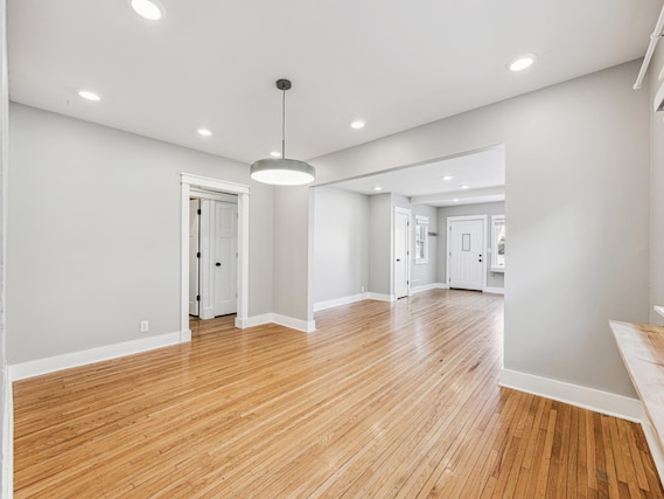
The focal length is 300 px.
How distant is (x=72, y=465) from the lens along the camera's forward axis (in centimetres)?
174

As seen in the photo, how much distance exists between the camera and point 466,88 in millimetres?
2534

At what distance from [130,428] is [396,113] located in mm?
3450

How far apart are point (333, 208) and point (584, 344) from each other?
4.85 meters

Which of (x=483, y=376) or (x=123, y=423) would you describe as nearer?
(x=123, y=423)

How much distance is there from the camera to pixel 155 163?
147 inches

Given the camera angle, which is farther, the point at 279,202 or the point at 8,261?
the point at 279,202

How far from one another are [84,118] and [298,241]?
2.90 m

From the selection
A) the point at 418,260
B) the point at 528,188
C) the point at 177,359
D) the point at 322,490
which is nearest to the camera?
the point at 322,490

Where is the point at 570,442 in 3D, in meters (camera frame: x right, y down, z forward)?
(1.55, 1.25, 1.96)

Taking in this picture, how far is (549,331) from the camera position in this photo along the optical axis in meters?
2.50

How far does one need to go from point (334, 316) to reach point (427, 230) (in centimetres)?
462

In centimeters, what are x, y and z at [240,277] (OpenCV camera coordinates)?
(-143, 44, 467)

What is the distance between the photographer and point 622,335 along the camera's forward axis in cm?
173

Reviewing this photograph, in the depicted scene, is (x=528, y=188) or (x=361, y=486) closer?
(x=361, y=486)

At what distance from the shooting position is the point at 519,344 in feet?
8.65

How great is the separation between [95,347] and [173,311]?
863 millimetres

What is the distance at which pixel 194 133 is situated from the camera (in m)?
3.54

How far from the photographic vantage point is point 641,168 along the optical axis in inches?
85.2

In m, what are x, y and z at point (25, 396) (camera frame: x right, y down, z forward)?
(-2.57, 1.23, 2.49)

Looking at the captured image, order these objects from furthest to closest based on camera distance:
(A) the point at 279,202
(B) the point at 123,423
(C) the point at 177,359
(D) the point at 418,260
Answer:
(D) the point at 418,260
(A) the point at 279,202
(C) the point at 177,359
(B) the point at 123,423

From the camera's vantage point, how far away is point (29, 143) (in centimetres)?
288

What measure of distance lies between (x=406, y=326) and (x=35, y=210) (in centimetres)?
478
